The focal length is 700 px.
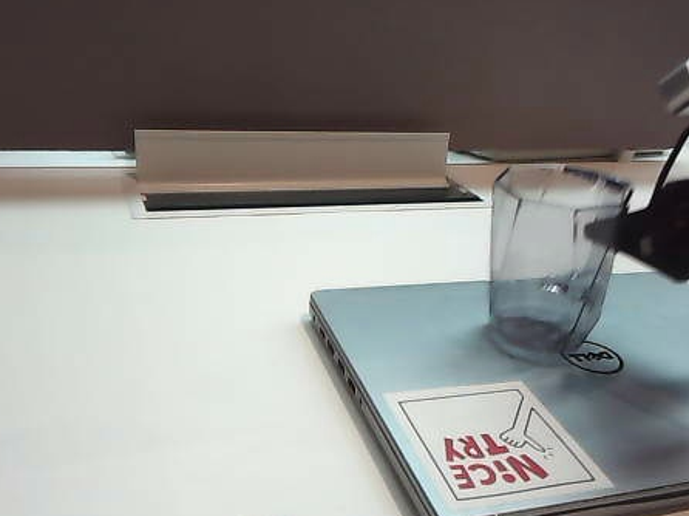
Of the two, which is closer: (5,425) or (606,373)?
(5,425)

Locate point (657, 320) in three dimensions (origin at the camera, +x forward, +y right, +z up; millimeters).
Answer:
(524, 231, -46)

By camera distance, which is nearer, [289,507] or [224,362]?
[289,507]

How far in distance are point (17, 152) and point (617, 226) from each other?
0.60 meters

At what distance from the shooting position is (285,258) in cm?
61.1

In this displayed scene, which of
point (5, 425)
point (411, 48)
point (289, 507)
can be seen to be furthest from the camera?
point (411, 48)

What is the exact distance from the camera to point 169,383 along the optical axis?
427mm

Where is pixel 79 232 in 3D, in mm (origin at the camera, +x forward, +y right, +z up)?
(622, -236, 23)

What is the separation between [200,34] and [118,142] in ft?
0.48

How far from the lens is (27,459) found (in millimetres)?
356

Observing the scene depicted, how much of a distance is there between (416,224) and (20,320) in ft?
1.27

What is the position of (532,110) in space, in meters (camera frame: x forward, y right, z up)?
(0.931, 0.247, 0.194)

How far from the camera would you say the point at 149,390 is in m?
0.42

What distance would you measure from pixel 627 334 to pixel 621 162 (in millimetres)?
598

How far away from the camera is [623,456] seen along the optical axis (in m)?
0.37

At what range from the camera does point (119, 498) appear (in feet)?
1.11

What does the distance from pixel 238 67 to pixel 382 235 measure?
258 millimetres

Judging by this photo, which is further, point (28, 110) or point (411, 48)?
point (411, 48)

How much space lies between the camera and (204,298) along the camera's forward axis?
1.742 ft

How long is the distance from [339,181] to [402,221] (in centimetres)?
12.8

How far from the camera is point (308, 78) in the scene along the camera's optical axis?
804 mm

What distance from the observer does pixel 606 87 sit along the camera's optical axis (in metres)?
0.95

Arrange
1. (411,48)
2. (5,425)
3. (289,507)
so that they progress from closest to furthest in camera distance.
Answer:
(289,507) < (5,425) < (411,48)
